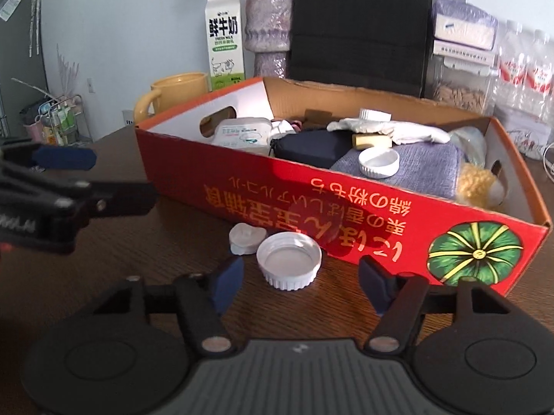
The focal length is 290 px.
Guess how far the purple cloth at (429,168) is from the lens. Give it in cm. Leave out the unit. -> 18.7
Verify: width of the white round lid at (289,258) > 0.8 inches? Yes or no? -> yes
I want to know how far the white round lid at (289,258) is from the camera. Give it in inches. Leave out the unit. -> 7.2
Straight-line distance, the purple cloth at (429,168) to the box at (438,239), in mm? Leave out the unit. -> 60
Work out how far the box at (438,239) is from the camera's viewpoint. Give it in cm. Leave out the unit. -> 14.8
